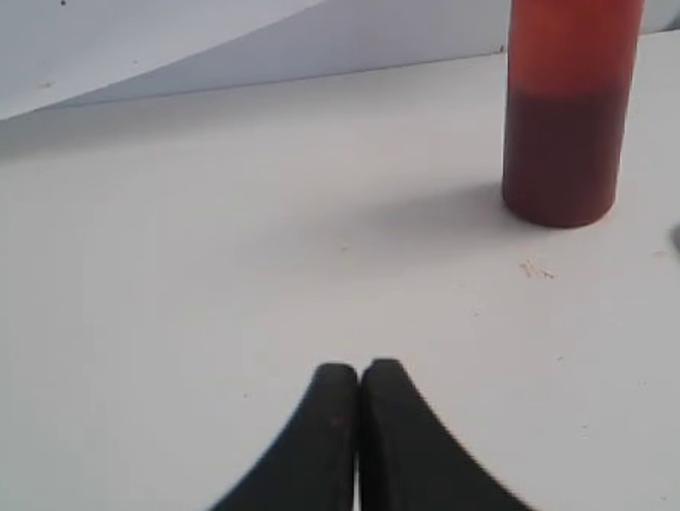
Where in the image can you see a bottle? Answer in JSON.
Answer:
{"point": [570, 94]}
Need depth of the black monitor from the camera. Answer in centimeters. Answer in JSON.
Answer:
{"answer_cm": null}
